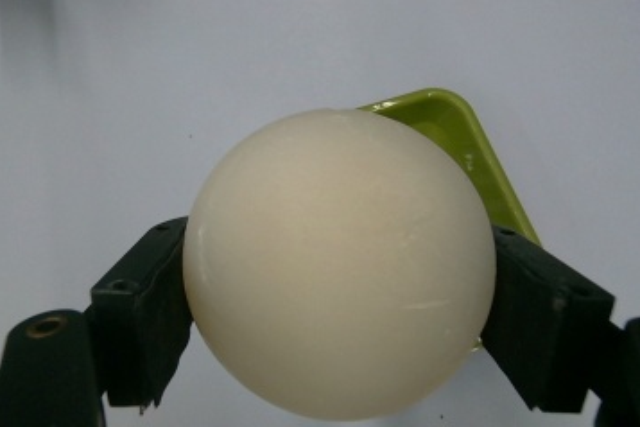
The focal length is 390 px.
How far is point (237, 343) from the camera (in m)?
0.07
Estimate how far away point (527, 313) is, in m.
0.07
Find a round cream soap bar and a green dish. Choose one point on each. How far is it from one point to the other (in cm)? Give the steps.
Round cream soap bar: pixel (341, 261), depth ≈ 7.0 cm
Green dish: pixel (434, 110), depth ≈ 21.5 cm
Offset across the image ≈ 9.6 cm
Depth offset = 21.5 − 7.0 = 14.5 cm
Straight-line distance = √(offset across the image² + depth offset²) = √(9.6² + 14.5²) = 17.4 cm
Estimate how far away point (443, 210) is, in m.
0.07
